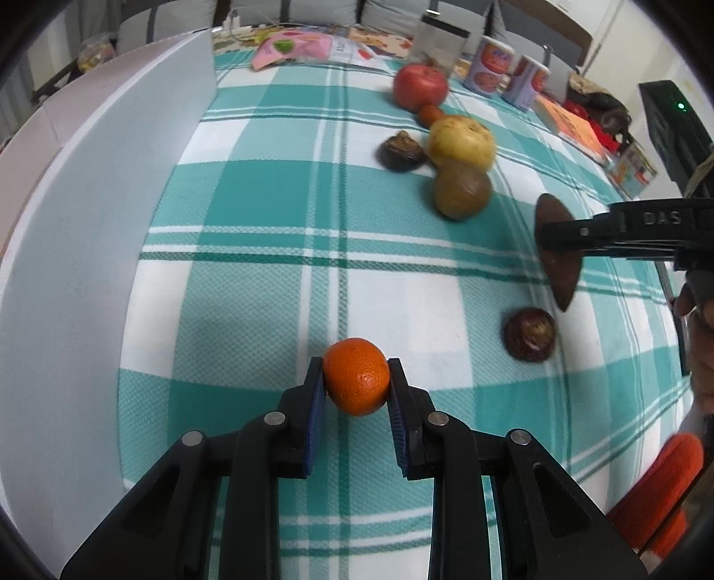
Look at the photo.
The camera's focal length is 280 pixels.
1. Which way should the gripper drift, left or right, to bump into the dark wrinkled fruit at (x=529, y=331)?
Right.
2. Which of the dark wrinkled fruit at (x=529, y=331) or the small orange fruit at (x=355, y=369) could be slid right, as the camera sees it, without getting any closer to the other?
The dark wrinkled fruit.
